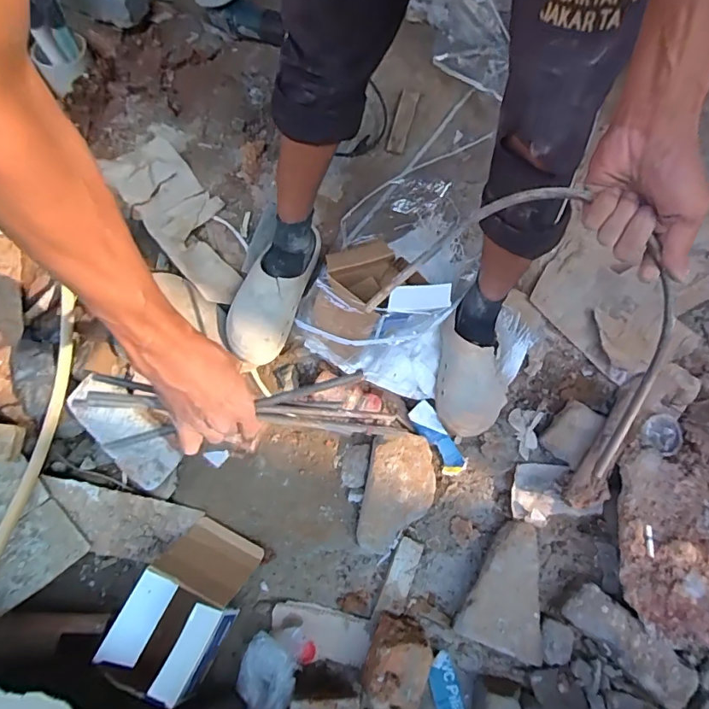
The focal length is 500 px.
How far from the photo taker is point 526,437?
2.951 ft

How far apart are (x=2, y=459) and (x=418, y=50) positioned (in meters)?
1.10

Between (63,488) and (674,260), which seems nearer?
(674,260)

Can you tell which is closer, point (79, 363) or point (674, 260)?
point (674, 260)

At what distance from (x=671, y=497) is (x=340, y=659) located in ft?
1.95

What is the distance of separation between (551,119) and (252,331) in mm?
576

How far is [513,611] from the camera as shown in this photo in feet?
2.47

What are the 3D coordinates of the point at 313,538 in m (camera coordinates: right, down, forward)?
(-0.067, 0.302, 0.825)

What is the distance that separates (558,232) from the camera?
2.192 feet

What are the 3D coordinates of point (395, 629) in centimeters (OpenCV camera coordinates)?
(6.1, 41.1, 74.8)

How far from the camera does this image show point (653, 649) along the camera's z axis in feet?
2.42

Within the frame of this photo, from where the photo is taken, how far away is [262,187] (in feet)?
3.26

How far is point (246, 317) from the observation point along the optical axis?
0.89 meters

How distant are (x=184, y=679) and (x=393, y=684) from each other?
0.28 meters

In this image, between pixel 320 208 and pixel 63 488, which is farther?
pixel 320 208

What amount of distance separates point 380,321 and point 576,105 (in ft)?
1.55

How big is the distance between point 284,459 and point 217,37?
954 mm

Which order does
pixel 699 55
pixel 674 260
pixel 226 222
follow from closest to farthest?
pixel 699 55, pixel 674 260, pixel 226 222

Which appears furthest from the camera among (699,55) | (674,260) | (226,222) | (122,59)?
(122,59)

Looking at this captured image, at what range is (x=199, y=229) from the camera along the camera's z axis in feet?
3.20

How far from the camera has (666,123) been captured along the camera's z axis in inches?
14.56

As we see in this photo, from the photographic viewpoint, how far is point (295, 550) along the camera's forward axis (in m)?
0.82

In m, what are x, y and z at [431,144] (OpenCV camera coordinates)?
(0.165, -0.446, 1.066)
